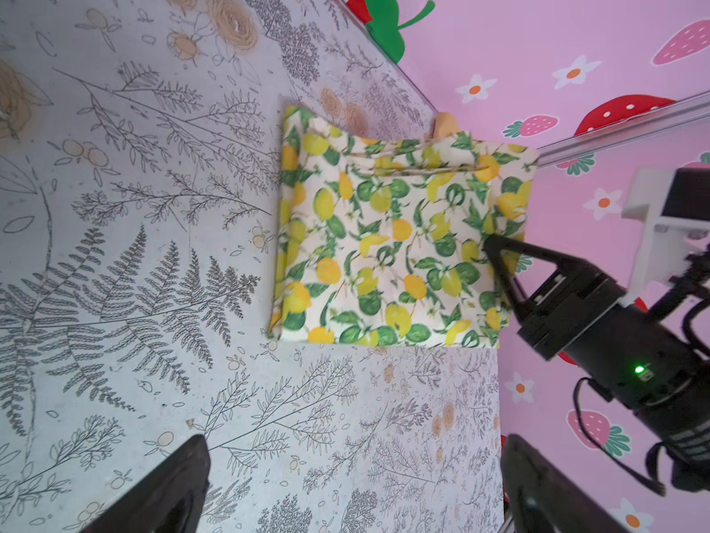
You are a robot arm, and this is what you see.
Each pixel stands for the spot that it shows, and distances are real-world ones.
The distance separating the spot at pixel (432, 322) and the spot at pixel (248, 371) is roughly 16.4 cm.
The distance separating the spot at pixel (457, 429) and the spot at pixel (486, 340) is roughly 25.3 cm.
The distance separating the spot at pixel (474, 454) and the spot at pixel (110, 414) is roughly 52.5 cm.
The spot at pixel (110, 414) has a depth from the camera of 16.5 cm.
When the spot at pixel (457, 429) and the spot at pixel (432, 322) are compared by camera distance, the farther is the spot at pixel (457, 429).
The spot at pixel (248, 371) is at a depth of 22.5 cm.
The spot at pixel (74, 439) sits 15.3 cm from the camera.
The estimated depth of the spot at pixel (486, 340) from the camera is 28.3 cm.
